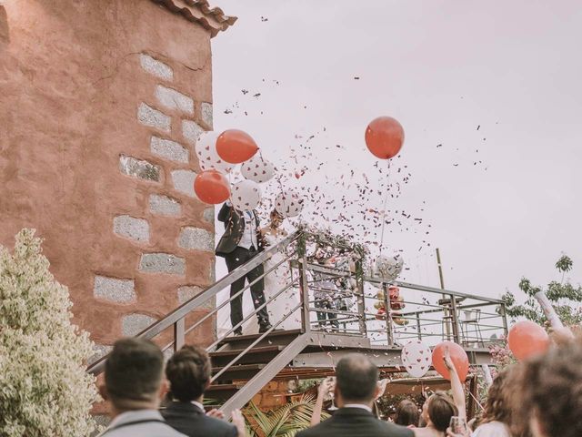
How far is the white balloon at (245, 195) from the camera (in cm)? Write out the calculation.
Endpoints: (244, 179), (244, 211)
Actual size ≈ 29.3 cm
Size in the image = 211 - 179 = 32 px
Focal length ≈ 600 px
Depth = focal length × actual size / size in the image = 600 × 29.3 / 32 = 549.4 cm
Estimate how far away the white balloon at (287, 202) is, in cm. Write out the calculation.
Endpoints: (274, 203), (303, 203)
Actual size ≈ 29.7 cm
Size in the image = 303 - 274 = 29 px
Depth = focal length × actual size / size in the image = 600 × 29.7 / 29 = 614.5 cm
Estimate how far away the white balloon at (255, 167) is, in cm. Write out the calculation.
Endpoints: (245, 179), (270, 162)
Actual size ≈ 28.5 cm
Size in the image = √((270 - 245)² + (179 - 162)²) = 30 px
Depth = focal length × actual size / size in the image = 600 × 28.5 / 30 = 570.0 cm
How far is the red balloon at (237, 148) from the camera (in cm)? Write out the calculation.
Endpoints: (215, 147), (258, 147)
Actual size ≈ 35.9 cm
Size in the image = 258 - 215 = 43 px
Depth = focal length × actual size / size in the image = 600 × 35.9 / 43 = 500.9 cm
